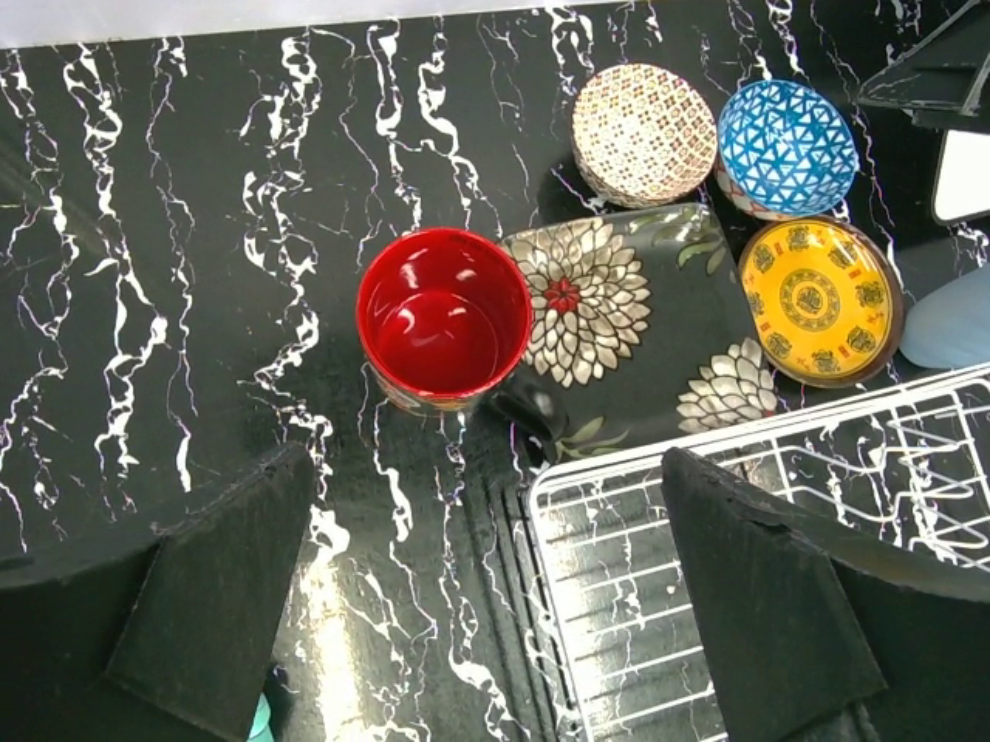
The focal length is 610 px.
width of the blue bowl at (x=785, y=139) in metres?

0.101 meters

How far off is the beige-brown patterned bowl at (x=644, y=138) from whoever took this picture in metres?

0.460 meters

